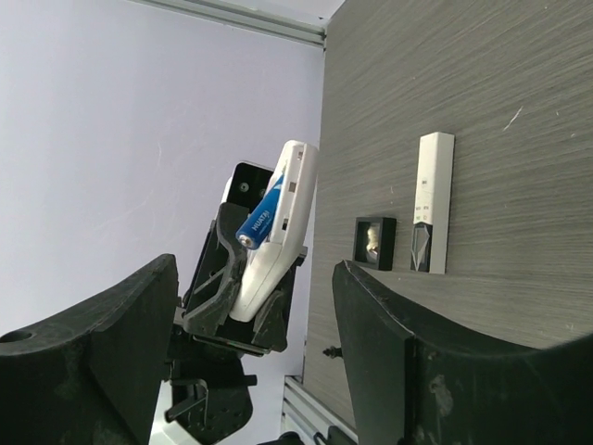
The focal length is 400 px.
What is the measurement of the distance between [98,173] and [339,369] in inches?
21.41

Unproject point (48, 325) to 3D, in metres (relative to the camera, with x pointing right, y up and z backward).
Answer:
(-0.053, -0.022, -0.081)

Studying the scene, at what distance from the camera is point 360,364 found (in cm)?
10.7

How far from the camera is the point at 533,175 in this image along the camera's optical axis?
358 millimetres

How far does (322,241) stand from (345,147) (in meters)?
0.169

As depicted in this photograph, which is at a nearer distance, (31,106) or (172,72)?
(31,106)

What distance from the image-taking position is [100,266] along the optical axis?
2.309 ft

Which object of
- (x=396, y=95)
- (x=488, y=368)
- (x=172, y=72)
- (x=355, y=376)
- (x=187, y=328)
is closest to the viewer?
(x=488, y=368)

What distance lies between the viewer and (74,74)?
2.319 ft

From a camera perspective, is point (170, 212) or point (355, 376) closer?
point (355, 376)

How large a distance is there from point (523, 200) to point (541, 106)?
81mm

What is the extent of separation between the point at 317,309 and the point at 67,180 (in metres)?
0.509

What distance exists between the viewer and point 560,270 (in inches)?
12.89

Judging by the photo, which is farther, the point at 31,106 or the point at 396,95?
the point at 31,106

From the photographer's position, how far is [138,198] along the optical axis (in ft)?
2.415

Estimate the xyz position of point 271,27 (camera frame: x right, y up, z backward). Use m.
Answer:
(-0.055, 0.414, -0.845)

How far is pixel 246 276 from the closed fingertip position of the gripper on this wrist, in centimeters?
4.6

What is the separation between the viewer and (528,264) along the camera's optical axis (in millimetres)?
353

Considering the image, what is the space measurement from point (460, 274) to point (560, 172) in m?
0.134

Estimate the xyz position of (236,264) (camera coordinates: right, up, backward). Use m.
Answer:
(-0.031, -0.021, -0.203)

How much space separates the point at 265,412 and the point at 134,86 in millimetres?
695

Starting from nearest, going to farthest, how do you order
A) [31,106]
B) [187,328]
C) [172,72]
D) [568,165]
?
1. [187,328]
2. [568,165]
3. [31,106]
4. [172,72]

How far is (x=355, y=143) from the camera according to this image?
654mm

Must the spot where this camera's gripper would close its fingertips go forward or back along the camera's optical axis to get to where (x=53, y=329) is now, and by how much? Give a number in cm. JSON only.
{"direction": "back", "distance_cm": 7.0}

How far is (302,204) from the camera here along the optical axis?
157mm

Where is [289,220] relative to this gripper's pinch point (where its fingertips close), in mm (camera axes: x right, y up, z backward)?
(13, 18, -5)

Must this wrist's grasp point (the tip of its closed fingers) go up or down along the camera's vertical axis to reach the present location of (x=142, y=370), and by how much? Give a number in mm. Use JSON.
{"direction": "down", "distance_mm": 21}
